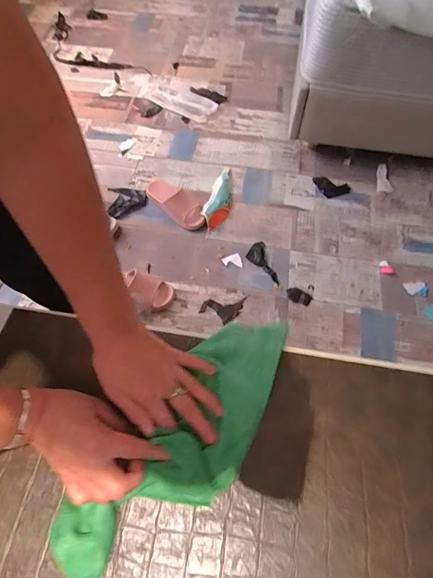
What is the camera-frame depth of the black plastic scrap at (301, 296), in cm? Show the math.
Edge pixels: (286, 290), (311, 302)
Real size across the line of sight ≈ 8.1 cm
Size in pixels = √((311 - 286)² + (302 - 290)²) = 28 px
Focal length ≈ 340 px
Distance from the camera = focal length × real size / size in pixels = 340 × 8.1 / 28 = 98.4 cm
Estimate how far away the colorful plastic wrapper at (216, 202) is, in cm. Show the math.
Edge pixels: (231, 174), (207, 228)
Real size across the line of sight ≈ 20.1 cm
Size in pixels = √((231 - 207)² + (228 - 174)²) = 59 px
Distance from the camera = focal length × real size / size in pixels = 340 × 20.1 / 59 = 115.8 cm
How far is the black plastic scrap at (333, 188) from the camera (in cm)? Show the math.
Edge pixels: (312, 179), (350, 191)
Real size across the line of sight ≈ 14.2 cm
Size in pixels = √((350 - 312)² + (191 - 179)²) = 40 px
Distance from the camera = focal length × real size / size in pixels = 340 × 14.2 / 40 = 120.7 cm
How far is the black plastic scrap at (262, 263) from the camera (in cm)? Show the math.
Edge pixels: (246, 254), (280, 285)
Real size across the line of sight ≈ 14.5 cm
Size in pixels = √((280 - 246)² + (285 - 254)²) = 46 px
Distance from the camera = focal length × real size / size in pixels = 340 × 14.5 / 46 = 107.2 cm
